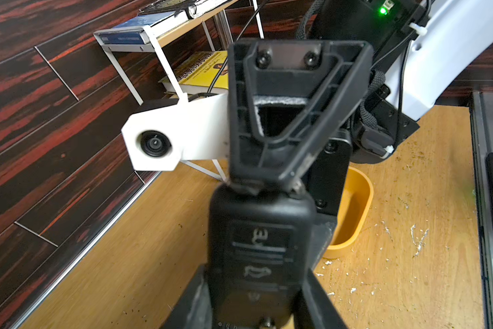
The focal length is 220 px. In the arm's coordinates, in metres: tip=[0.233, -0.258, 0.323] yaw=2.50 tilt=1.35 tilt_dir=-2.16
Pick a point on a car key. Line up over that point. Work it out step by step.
Car key: at (259, 247)
Spot straight below the gripper: (248, 271)
Error right in the image ≈ 0.011 m
Error up in the image ≈ -0.005 m, ignoring height (the point only appears above the landing spot because of the viewpoint)
Image right, in the arm's axes = (cos(yaw), sin(yaw)) = (cos(2.50), sin(2.50)) = (-0.801, 0.598)
Image up, in the arm's axes = (-sin(yaw), cos(yaw)) = (-0.598, -0.801)
Move = error right · image right + error up · image up = 0.011 · (-0.801, 0.598) + (-0.005) · (-0.598, -0.801) = (-0.006, 0.011) m
New position = tip + move = (0.233, -0.258) + (-0.006, 0.011) = (0.227, -0.247) m
Length of the move = √((-0.006)² + 0.011²) = 0.013 m
Lined up before moving (within 0.02 m)? 0.013 < 0.02, so yes
